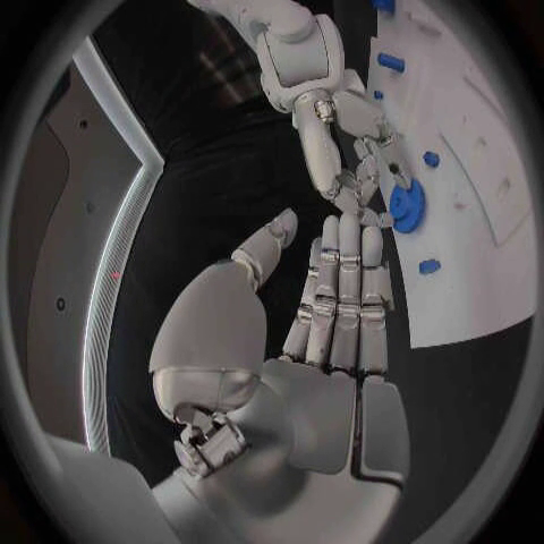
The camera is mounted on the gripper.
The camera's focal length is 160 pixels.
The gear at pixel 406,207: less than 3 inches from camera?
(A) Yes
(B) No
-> B
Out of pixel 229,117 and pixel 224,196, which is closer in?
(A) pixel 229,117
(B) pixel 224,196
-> B
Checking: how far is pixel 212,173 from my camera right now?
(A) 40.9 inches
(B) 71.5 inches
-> A
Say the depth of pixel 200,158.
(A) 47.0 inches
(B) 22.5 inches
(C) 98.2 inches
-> A
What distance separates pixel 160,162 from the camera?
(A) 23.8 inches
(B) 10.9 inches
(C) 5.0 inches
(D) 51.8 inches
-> D
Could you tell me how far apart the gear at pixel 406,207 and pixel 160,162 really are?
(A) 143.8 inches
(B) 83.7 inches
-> B
